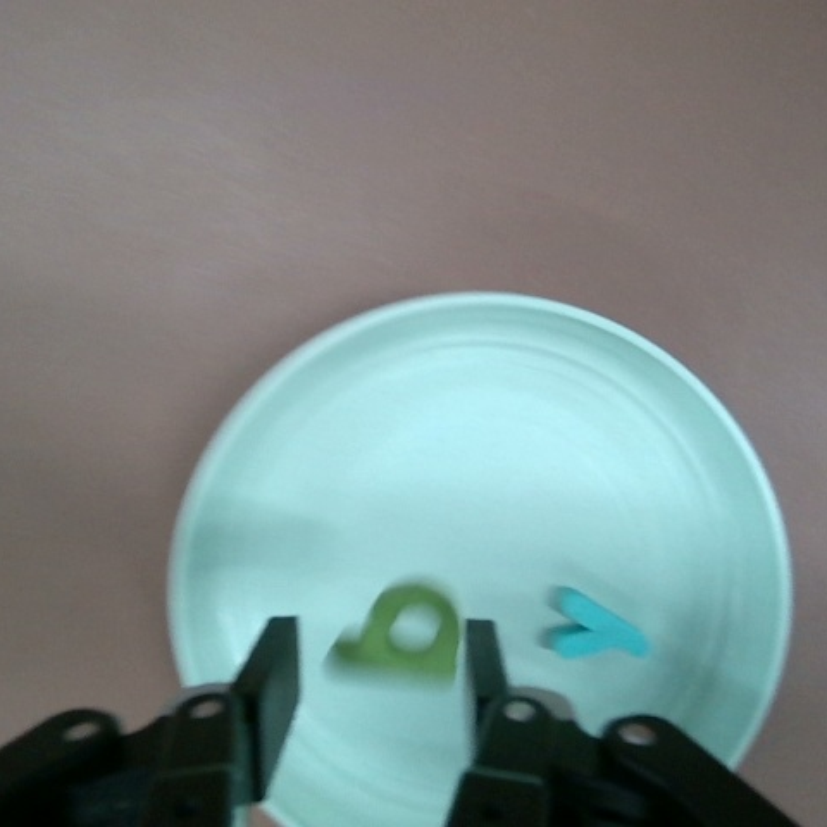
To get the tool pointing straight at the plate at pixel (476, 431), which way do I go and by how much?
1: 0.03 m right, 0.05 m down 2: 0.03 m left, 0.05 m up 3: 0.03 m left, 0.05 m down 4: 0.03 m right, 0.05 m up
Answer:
4: 0.03 m right, 0.05 m up
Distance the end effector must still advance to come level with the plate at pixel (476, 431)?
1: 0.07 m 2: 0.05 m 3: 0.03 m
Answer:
1: 0.07 m
